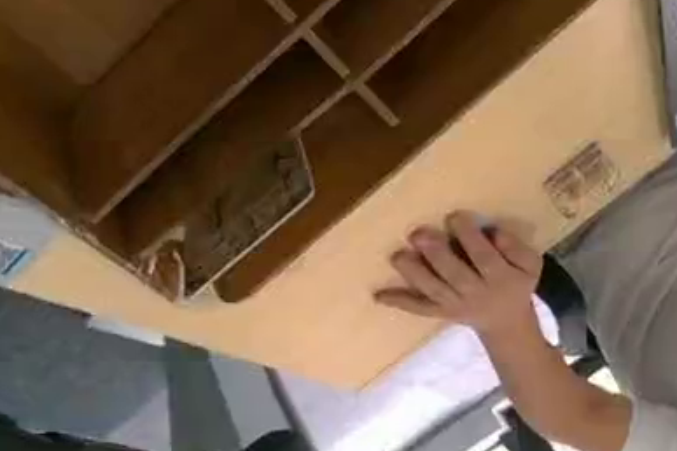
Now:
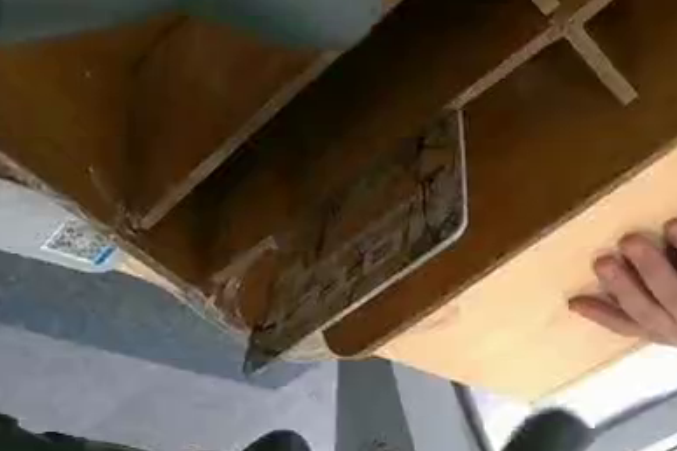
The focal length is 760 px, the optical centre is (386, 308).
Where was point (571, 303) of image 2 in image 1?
[378, 296]
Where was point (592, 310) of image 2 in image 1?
[397, 298]
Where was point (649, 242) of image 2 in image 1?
[433, 235]
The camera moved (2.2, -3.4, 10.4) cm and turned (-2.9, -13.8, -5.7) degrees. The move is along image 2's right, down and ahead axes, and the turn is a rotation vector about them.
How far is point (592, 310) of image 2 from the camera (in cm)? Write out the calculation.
Same point in image 1: (397, 298)
Lens distortion: small
Without the rotation = (397, 298) rotated by (2.9, 13.8, 5.7) degrees = (587, 269)
Disparity in y = 269 - 310 = -41 px
Pixels from centre = 269 - 308 = -39 px
Depth = (focal length × move down - pixels from centre × move ahead) / disparity = (760 × (-3.4) - (-39) × 10.4) / (-41) = (-2584 - (-405.6)) / (-41) = -2178.4 / (-41) = 53.1 cm
